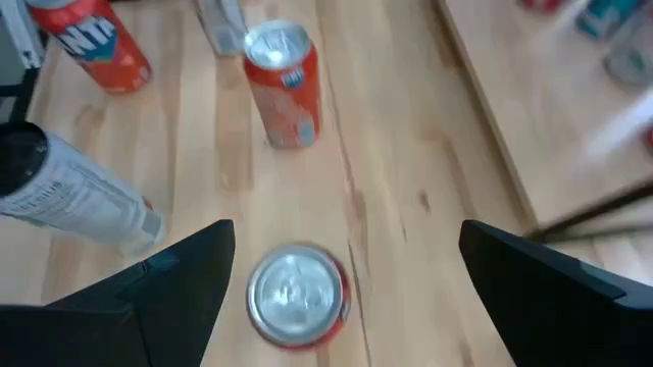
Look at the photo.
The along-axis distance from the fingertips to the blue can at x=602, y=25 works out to 280 millimetres.
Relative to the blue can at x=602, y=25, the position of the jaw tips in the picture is lower.
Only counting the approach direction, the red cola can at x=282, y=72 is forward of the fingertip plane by 180 millimetres.
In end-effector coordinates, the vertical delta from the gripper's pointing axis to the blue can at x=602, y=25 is 86 millimetres up.
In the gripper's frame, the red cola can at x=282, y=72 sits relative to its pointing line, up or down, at 43 millimetres up.
